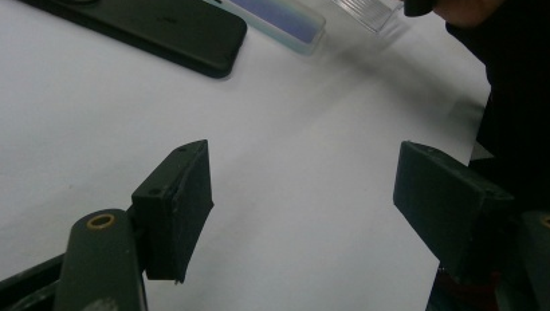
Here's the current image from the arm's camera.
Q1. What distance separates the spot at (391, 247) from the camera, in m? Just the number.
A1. 0.19

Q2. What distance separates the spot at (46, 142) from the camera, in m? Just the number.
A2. 0.15

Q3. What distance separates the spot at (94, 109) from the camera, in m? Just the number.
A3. 0.17

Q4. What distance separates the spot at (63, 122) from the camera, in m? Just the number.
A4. 0.16

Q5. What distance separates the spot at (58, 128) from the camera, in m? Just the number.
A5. 0.15

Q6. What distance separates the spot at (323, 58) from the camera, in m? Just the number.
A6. 0.28

